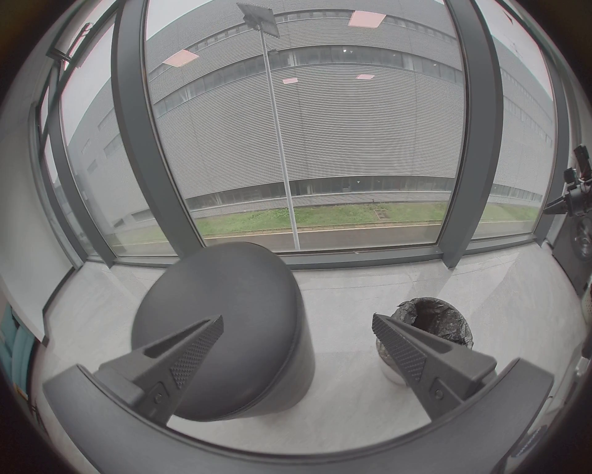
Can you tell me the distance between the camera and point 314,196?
682 mm

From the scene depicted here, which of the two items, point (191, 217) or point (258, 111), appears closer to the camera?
point (258, 111)

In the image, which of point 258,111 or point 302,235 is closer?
point 258,111

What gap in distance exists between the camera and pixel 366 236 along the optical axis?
2.587 ft

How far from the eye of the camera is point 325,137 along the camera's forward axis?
53.5 centimetres

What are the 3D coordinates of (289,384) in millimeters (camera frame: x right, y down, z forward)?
(-9, 199, 172)

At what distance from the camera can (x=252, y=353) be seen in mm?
149

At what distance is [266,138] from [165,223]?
1.992ft

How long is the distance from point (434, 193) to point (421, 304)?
559 mm

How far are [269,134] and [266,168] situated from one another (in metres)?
0.135

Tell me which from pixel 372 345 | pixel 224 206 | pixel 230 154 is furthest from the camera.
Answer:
pixel 224 206

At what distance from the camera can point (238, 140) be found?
560mm

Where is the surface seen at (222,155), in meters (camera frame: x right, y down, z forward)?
(-0.316, -0.353, 0.597)

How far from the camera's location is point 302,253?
2.876 ft

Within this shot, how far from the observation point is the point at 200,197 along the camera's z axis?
72.1cm

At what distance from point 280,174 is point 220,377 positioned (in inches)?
25.79

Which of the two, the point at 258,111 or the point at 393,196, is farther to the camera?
the point at 393,196

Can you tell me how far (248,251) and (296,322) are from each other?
6.53 inches

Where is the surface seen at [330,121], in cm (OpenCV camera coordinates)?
(12.2, -42.4, 49.9)

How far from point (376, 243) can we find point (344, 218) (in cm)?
24.5

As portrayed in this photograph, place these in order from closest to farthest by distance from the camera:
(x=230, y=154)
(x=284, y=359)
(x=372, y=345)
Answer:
(x=284, y=359)
(x=372, y=345)
(x=230, y=154)

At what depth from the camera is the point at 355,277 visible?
2.466ft

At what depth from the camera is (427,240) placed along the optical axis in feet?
2.509
